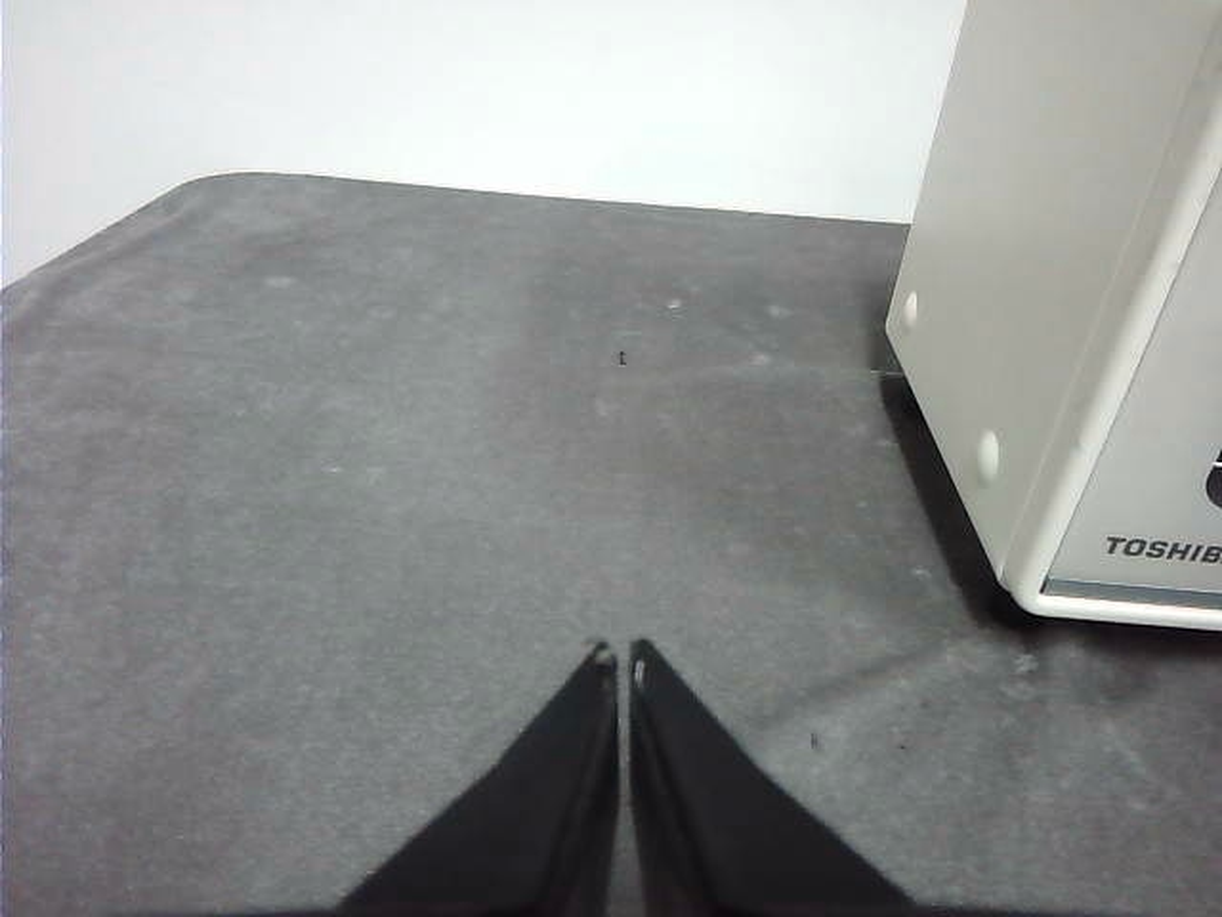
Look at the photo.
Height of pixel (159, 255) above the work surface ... 0 millimeters
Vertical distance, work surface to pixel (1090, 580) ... 39 millimeters
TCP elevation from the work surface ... 116 millimeters
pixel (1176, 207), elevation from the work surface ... 154 millimeters
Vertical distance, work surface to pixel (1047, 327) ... 106 millimeters
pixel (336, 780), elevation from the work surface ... 0 millimeters
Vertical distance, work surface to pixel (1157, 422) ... 97 millimeters
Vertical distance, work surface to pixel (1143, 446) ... 89 millimeters
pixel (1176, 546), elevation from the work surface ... 55 millimeters
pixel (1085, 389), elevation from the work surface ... 102 millimeters
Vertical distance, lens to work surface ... 208 millimeters
